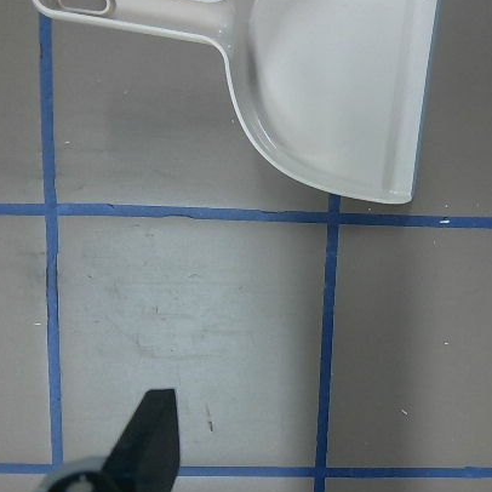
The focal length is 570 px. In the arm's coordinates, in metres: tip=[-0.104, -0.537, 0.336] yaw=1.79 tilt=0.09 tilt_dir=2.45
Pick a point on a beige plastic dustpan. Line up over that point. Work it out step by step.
Beige plastic dustpan: pixel (325, 45)
Spot straight below the gripper: (301, 242)
Error right in the picture ≈ 0.023 m
Error up in the picture ≈ 0.162 m
Picture right, in the arm's axes = (cos(yaw), sin(yaw)) = (cos(1.79), sin(1.79)) = (-0.217, 0.976)
Picture up, in the arm's axes = (-sin(yaw), cos(yaw)) = (-0.976, -0.217)
Move = error right × picture right + error up × picture up = 0.023 × (-0.217, 0.976) + 0.162 × (-0.976, -0.217) = (-0.163, -0.013) m
Goal = tip + move = (-0.104, -0.537) + (-0.163, -0.013) = (-0.267, -0.550) m
Length of the move = √((-0.163)² + (-0.013)²) = 0.164 m
Already lined up (within 0.02 m)? 0.164 ≥ 0.02, so no
